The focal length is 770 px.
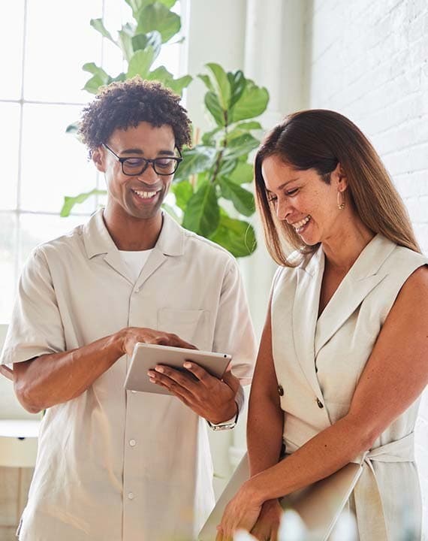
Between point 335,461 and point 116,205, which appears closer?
point 335,461

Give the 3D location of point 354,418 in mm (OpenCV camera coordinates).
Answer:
(275, 291, 1521)

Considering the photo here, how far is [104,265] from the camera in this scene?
6.49ft

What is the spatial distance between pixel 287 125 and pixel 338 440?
666mm

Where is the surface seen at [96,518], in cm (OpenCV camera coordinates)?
(-28, 59, 185)

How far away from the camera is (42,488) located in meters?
1.89

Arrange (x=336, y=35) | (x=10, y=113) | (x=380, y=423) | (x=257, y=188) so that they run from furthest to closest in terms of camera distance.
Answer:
(x=10, y=113) → (x=336, y=35) → (x=257, y=188) → (x=380, y=423)

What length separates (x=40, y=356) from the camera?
1883mm

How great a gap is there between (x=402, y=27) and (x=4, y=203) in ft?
7.89

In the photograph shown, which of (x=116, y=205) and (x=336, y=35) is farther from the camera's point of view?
(x=336, y=35)

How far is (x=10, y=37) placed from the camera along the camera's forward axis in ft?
13.2

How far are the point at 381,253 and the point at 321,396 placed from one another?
0.32 m

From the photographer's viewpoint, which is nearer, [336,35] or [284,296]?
[284,296]

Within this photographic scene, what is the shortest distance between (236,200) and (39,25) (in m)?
1.68

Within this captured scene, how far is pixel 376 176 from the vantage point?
162 centimetres

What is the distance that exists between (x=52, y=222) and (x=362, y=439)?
2.87 meters

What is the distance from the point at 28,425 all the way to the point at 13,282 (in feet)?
2.67

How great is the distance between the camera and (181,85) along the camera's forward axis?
3.17 meters

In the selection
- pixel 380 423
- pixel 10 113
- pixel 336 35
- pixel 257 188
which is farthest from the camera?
pixel 10 113

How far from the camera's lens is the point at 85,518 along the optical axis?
1852mm

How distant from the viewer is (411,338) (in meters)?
1.50

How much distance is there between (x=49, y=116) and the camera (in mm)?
4051

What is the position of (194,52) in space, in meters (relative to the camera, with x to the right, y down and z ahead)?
(-0.09, -1.07, 3.80)
